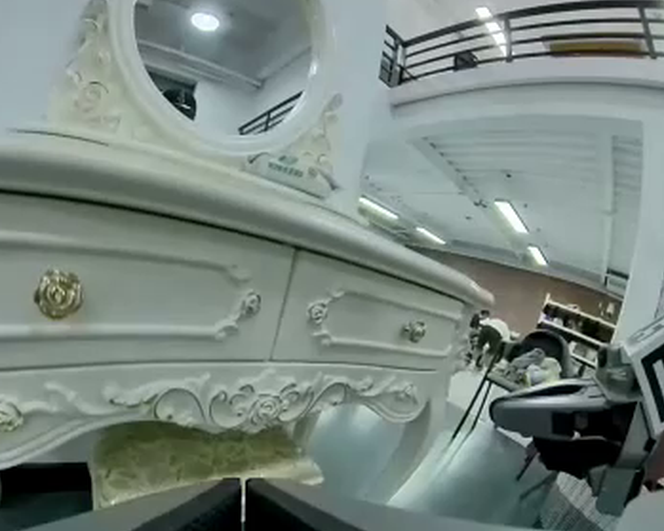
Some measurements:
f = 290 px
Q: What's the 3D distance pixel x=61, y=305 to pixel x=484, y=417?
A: About 2778 mm.
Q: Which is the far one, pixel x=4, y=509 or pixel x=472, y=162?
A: Pixel x=472, y=162 is further away.
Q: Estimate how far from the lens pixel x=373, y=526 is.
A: I'd estimate 62 mm.
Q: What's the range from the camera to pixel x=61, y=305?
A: I'd say 126 mm.
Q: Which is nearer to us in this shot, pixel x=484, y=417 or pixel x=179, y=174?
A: The nearer one is pixel x=179, y=174.
